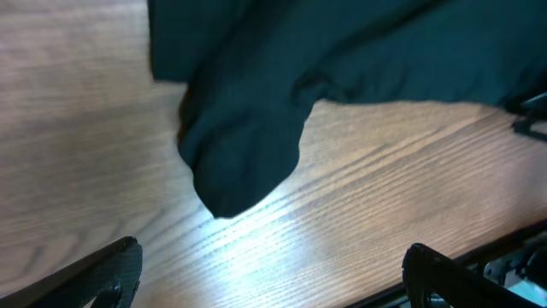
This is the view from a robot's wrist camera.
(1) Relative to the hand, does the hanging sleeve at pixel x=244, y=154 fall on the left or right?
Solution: left
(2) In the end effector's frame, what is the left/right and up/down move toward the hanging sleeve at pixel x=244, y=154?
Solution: 2.6 centimeters left, 3.4 centimeters down
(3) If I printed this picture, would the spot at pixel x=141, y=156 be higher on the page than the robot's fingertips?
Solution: yes
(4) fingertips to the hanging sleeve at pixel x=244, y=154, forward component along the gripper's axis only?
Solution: 14.6 centimeters
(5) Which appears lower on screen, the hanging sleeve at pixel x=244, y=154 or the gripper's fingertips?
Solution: the gripper's fingertips
